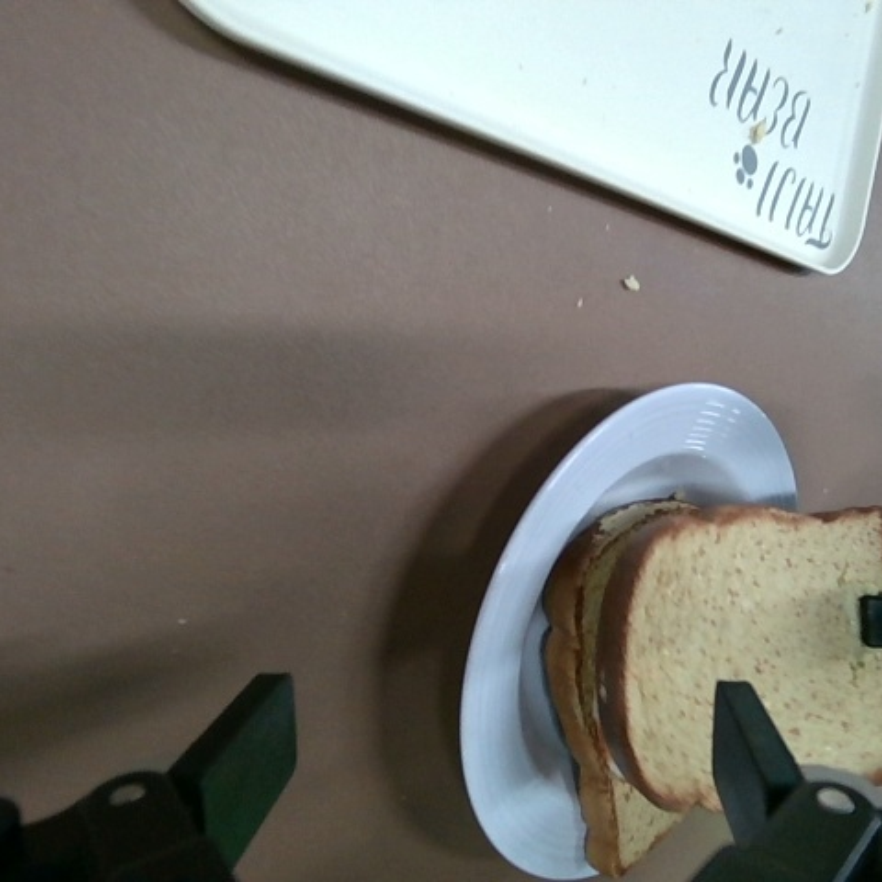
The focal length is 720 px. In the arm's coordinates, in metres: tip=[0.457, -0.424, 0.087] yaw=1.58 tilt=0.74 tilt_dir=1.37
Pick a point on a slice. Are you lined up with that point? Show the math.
Slice: at (730, 592)
Where the gripper would land if it went straight down: (323, 593)
Error right in the picture ~ 0.149 m
Error up in the picture ~ -0.028 m
Picture right, in the arm's axes = (cos(yaw), sin(yaw)) = (cos(1.58), sin(1.58)) = (-0.009, 1.000)
Picture up, in the arm's axes = (-sin(yaw), cos(yaw)) = (-1.000, -0.009)
Move = error right * picture right + error up * picture up = 0.149 * (-0.009, 1.000) + (-0.028) * (-1.000, -0.009) = (0.027, 0.149) m
Target = tip + move = (0.457, -0.424) + (0.027, 0.149) = (0.484, -0.275) m
Length of the move = sqrt(0.027**2 + 0.149**2) = 0.151 m
Lined up (within 0.02 m)? 0.151 >= 0.02, so no
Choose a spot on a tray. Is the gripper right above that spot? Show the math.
Tray: at (734, 114)
Where the gripper would land if it went straight down: (323, 593)
Error right in the picture ~ 0.211 m
Error up in the picture ~ 0.172 m
Picture right, in the arm's axes = (cos(yaw), sin(yaw)) = (cos(1.58), sin(1.58)) = (-0.009, 1.000)
Picture up, in the arm's axes = (-sin(yaw), cos(yaw)) = (-1.000, -0.009)
Move = error right * picture right + error up * picture up = 0.211 * (-0.009, 1.000) + 0.172 * (-1.000, -0.009) = (-0.174, 0.209) m
Target = tip + move = (0.457, -0.424) + (-0.174, 0.209) = (0.283, -0.215) m
Length of the move = sqrt((-0.174)**2 + 0.209**2) = 0.272 m
Lined up (within 0.02 m)? 0.272 >= 0.02, so no
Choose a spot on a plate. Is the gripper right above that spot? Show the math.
Plate: at (697, 441)
Where the gripper would land if it went straight down: (323, 593)
Error right in the picture ~ 0.157 m
Error up in the picture ~ 0.031 m
Picture right, in the arm's axes = (cos(yaw), sin(yaw)) = (cos(1.58), sin(1.58)) = (-0.009, 1.000)
Picture up, in the arm's axes = (-sin(yaw), cos(yaw)) = (-1.000, -0.009)
Move = error right * picture right + error up * picture up = 0.157 * (-0.009, 1.000) + 0.031 * (-1.000, -0.009) = (-0.032, 0.157) m
Target = tip + move = (0.457, -0.424) + (-0.032, 0.157) = (0.425, -0.267) m
Length of the move = sqrt((-0.032)**2 + 0.157**2) = 0.160 m
Lined up (within 0.02 m)? 0.160 >= 0.02, so no
